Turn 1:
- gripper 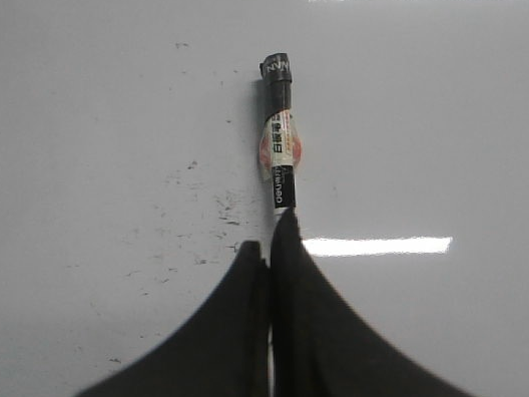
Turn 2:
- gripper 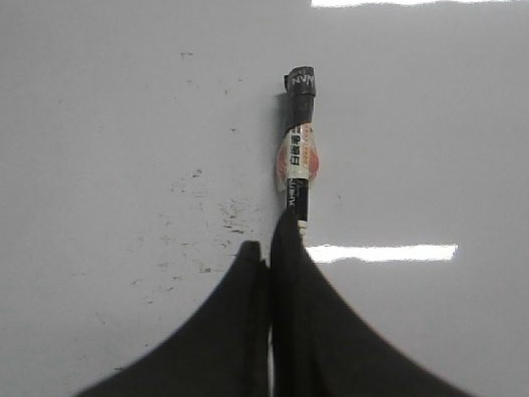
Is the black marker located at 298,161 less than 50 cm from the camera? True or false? true
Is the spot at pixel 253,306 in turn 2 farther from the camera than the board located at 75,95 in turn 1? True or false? false
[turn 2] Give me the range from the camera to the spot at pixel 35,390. 32.3 cm
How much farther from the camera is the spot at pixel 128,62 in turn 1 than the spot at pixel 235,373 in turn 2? 29.5 cm
